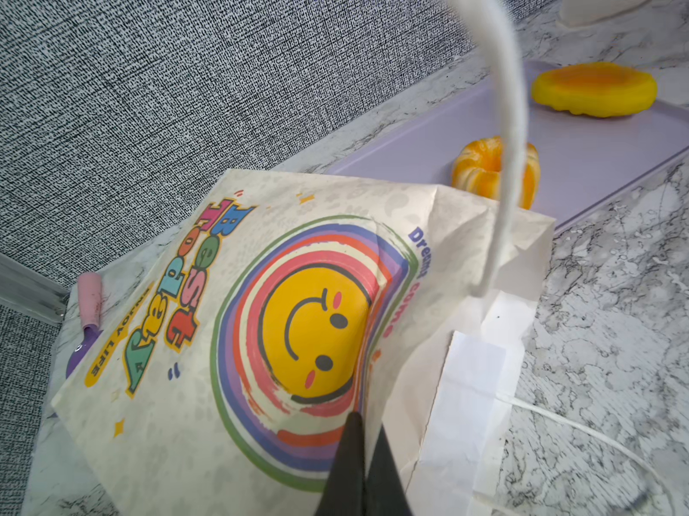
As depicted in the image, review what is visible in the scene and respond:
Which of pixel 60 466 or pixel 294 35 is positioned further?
pixel 294 35

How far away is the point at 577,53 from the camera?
0.44 metres

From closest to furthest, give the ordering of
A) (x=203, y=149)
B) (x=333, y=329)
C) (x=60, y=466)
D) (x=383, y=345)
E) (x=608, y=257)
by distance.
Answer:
(x=383, y=345) → (x=333, y=329) → (x=608, y=257) → (x=60, y=466) → (x=203, y=149)

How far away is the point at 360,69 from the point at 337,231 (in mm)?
472

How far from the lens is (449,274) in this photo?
0.349ft

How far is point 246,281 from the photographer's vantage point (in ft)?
0.52

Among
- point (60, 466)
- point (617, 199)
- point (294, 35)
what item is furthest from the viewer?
point (294, 35)

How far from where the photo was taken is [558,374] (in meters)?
0.21

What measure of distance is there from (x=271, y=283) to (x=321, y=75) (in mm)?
456

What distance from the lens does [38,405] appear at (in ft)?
1.31

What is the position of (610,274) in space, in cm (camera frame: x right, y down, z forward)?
(23.1, 1.3, 23.7)

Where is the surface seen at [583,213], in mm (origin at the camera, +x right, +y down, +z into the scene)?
(239, -41, 277)

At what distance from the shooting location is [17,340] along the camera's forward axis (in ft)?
1.45

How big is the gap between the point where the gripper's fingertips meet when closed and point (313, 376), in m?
0.03

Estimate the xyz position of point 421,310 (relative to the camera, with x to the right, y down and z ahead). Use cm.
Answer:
(2.7, 1.7, 9.9)

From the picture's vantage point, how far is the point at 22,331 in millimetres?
451

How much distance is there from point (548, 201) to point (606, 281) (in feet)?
0.32

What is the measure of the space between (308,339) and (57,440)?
37.4 cm

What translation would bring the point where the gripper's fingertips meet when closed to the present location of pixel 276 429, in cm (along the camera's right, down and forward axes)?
(-3.2, 1.3, 2.5)

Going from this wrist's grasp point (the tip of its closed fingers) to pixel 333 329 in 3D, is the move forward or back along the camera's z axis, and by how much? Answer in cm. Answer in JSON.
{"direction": "forward", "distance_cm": 3.4}

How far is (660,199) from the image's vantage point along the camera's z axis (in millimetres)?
261

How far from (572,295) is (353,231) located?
0.22m

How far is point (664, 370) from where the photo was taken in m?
0.19

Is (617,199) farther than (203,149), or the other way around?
(203,149)

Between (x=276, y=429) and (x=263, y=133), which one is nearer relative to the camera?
(x=276, y=429)

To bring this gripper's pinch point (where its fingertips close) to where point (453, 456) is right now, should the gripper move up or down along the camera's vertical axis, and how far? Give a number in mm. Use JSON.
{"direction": "down", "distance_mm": 79}

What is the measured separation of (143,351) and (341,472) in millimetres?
159
